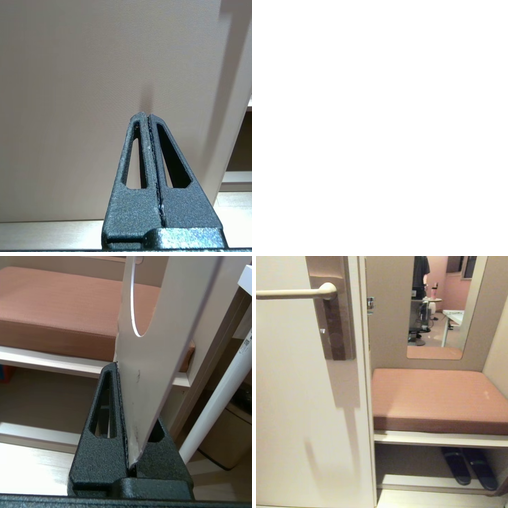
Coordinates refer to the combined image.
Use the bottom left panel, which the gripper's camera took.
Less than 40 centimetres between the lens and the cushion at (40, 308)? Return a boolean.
False
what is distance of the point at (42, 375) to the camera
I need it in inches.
40.7 inches
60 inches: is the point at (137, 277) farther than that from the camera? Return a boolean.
False
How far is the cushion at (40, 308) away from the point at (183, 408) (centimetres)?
49.8 centimetres
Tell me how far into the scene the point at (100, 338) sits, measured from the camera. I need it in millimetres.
593 millimetres
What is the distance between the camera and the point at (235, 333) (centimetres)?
53.0 centimetres
